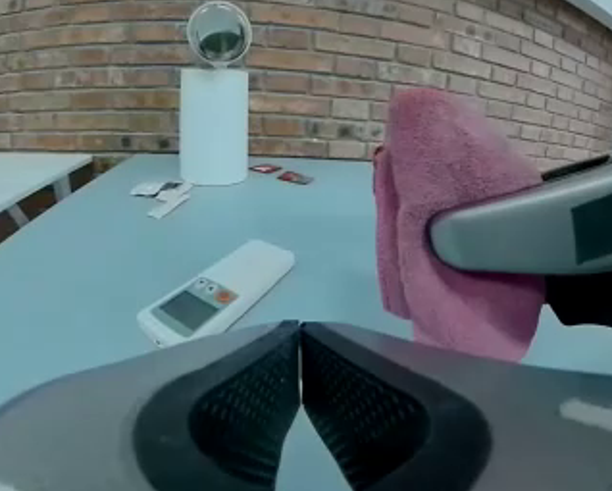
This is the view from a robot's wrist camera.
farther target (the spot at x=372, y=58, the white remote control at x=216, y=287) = the spot at x=372, y=58
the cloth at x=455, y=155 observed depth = 11.4 cm
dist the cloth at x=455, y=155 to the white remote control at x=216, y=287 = 21.2 cm
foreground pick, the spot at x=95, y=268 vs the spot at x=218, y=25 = the spot at x=95, y=268
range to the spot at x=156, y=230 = 35.6 cm
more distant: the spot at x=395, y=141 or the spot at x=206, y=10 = the spot at x=206, y=10
